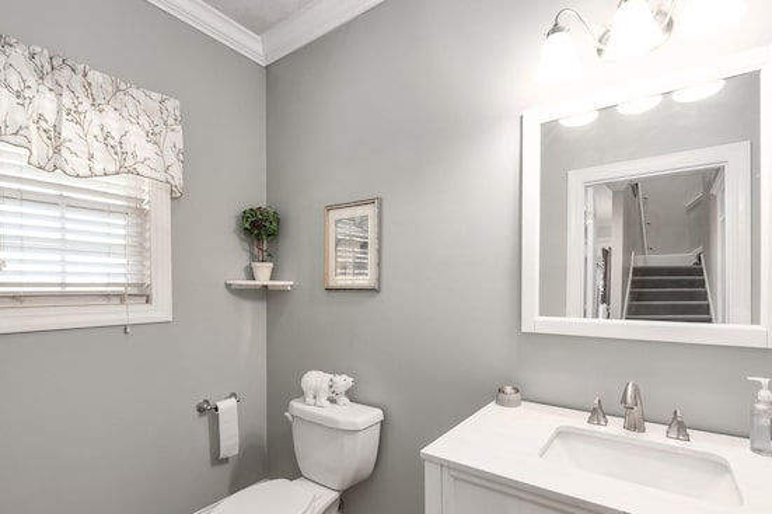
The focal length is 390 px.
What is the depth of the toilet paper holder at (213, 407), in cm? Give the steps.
Edges: (195, 408), (240, 398)
Real span ≈ 22.7 cm
Apparent span = √((240 − 195)² + (408 − 398)²) = 46 px
Depth = focal length × real span ÷ apparent span = 390 × 22.7 ÷ 46 = 192.5 cm
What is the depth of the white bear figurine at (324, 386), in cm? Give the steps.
Edges: (300, 384), (353, 384)
Real span ≈ 24.2 cm
Apparent span = 353 − 300 = 53 px
Depth = focal length × real span ÷ apparent span = 390 × 24.2 ÷ 53 = 178.1 cm
